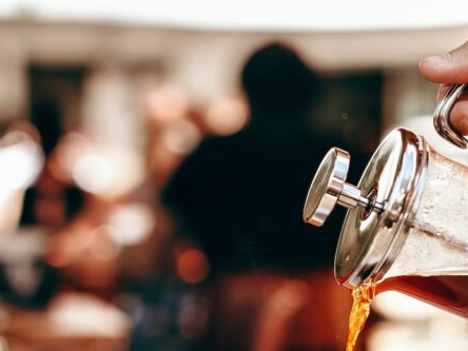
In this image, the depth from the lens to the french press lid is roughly 27.2 inches.
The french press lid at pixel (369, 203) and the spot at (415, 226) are 1.0 inches apart.
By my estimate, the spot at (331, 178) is 27.1 inches from the camera.
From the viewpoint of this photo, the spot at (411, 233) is 26.7 inches away.
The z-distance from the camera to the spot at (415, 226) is 26.7 inches.
